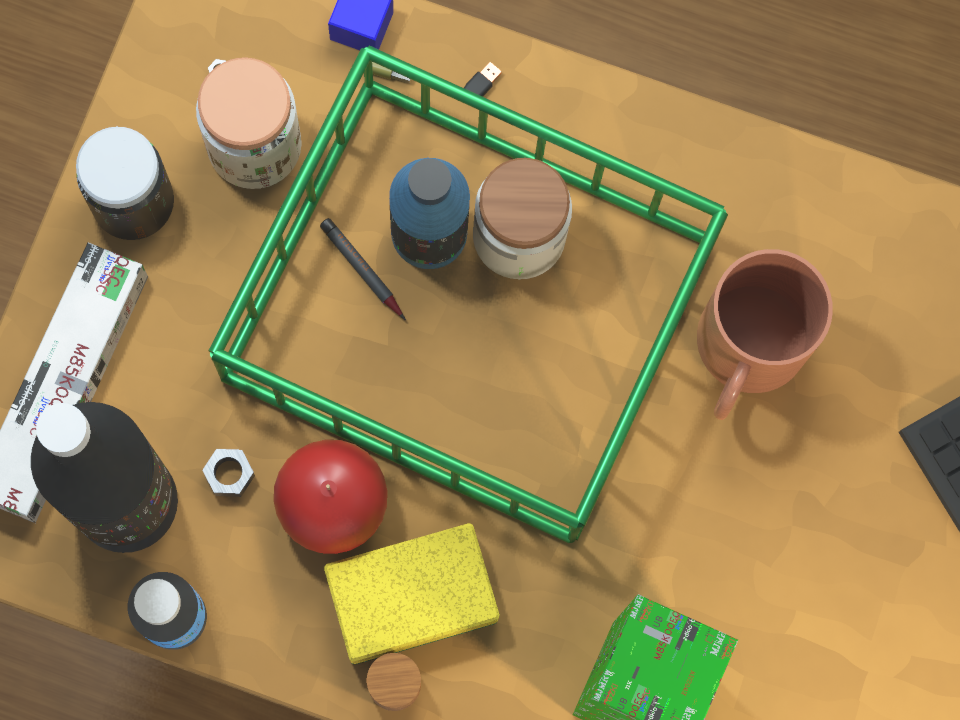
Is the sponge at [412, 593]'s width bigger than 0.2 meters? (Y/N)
N

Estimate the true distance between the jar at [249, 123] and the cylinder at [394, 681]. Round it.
about 0.4 meters

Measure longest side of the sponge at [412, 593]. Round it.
about 0.1 meters

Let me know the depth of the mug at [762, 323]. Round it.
about 1.7 meters

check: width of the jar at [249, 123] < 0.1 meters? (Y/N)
Y

